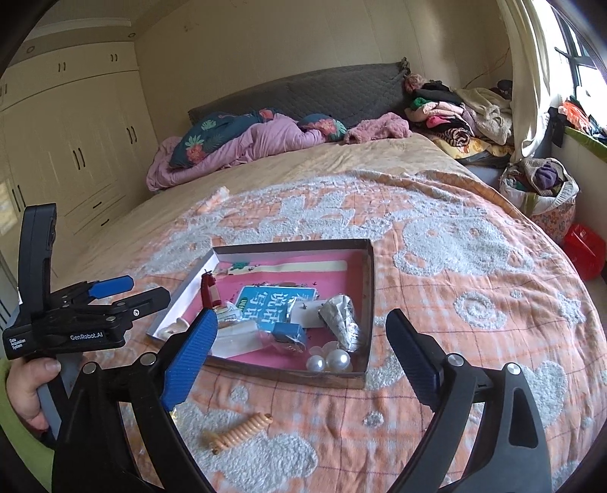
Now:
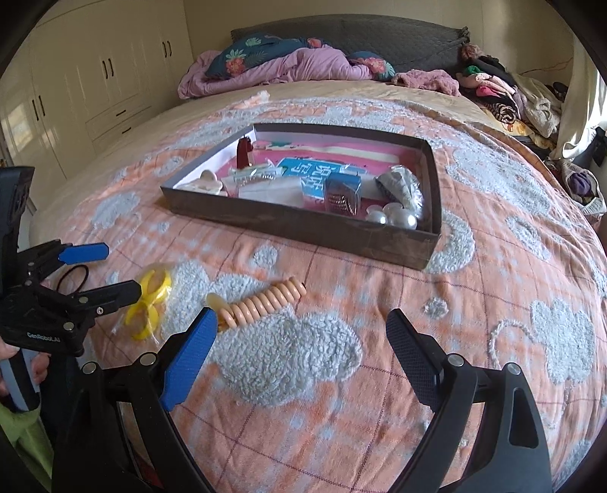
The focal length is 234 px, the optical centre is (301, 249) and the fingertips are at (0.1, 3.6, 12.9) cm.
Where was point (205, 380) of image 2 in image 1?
[215, 481]
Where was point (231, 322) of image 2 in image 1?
[223, 447]
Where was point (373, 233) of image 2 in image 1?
[313, 377]
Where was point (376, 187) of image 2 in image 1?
[320, 319]
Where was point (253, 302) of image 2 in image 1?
[235, 432]
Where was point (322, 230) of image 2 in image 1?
[276, 375]
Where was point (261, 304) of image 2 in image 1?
[241, 433]
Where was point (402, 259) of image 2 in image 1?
[344, 386]
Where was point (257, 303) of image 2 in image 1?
[238, 433]
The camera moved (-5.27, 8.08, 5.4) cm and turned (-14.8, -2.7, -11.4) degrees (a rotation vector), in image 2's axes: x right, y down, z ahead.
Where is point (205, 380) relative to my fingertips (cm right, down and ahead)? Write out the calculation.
Match in image 1: (215, 481)
Lens distortion: too large to triangulate
Depth by eye ≈ 13.6 cm
Right of the camera ≈ -6.8 cm
Down from the camera ≈ 9.3 cm
From the fingertips = (right, down, depth) − fingertips = (-6.8, 9.3, 13.6) − (0.1, 3.6, 12.9) = (-6.9, 5.7, 0.7) cm
Would the fingertips close on that exact spot? no
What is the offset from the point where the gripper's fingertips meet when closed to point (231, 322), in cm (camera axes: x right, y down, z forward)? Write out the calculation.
Match in image 1: (223, 447)
Lens distortion: too large to triangulate
Depth by eye ≈ 15.1 cm
Right of the camera ≈ -4.8 cm
Down from the camera ≈ 5.0 cm
From the fingertips = (right, down, depth) − fingertips = (-4.8, 5.0, 15.1) − (0.1, 3.6, 12.9) = (-4.9, 1.4, 2.2) cm
Would the fingertips close on that exact spot? no
